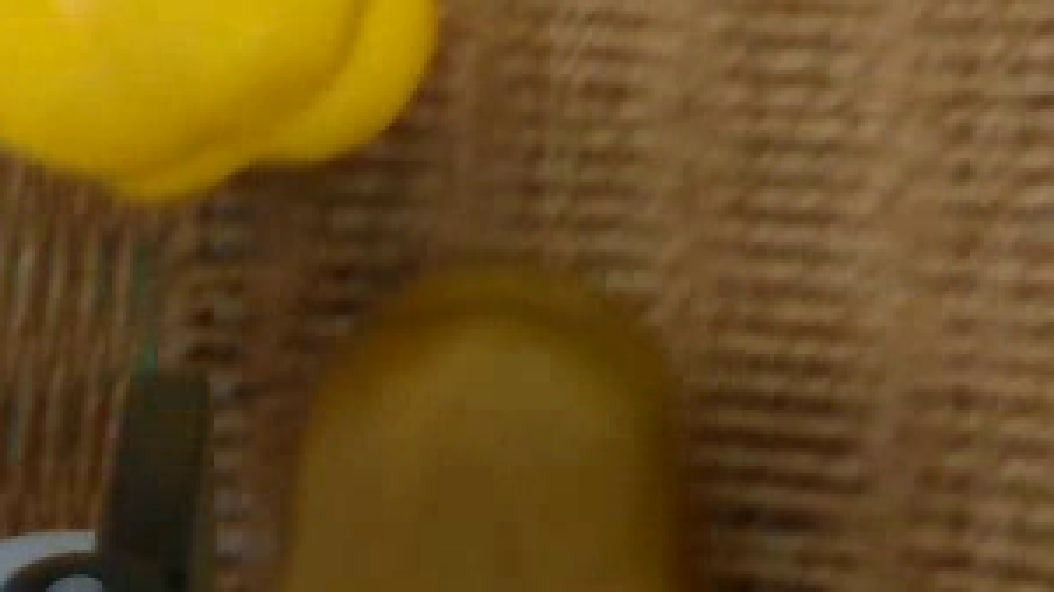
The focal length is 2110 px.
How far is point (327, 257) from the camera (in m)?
0.298
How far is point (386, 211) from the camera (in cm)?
29.6
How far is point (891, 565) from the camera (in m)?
0.271
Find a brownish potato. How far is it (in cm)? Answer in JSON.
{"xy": [491, 485], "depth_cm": 23.6}
